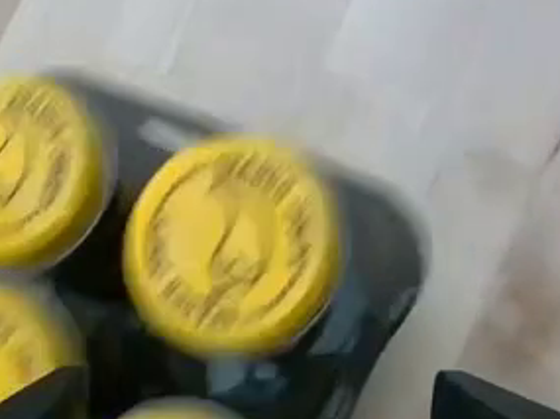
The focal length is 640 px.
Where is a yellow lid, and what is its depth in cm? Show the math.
Location: (230, 235)
Endpoints: (124, 244), (340, 244)
Size in pixels = 340 - 124 = 216 px
Real size ~ 4.9 cm
Distance = focal length * real size / size in pixels = 640 * 4.9 / 216 = 14.5 cm
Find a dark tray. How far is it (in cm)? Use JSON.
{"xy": [370, 282], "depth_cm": 18.4}
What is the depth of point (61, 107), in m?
0.157
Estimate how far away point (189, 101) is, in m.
0.271
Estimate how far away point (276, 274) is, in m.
0.139
